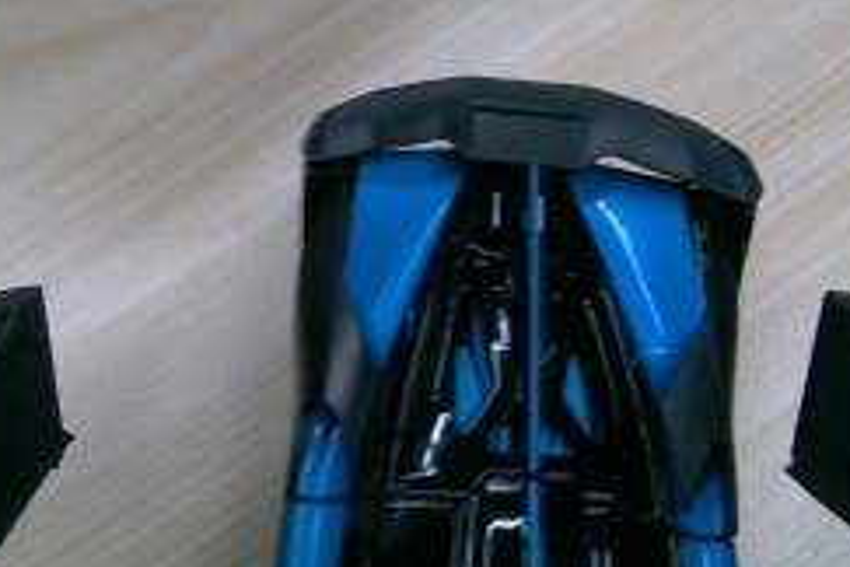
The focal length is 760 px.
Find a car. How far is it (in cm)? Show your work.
Location: (508, 565)
Edge pixels: (301, 385), (728, 394)
Span in pixels = sqrt((728 - 301)**2 + (394 - 385)**2) = 427 px
Actual span ~ 5.7 cm
Depth = focal length * actual span / span in pixels = 760 * 5.7 / 427 = 10.1 cm
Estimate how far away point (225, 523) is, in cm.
12.7
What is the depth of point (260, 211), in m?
0.15
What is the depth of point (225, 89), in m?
0.16
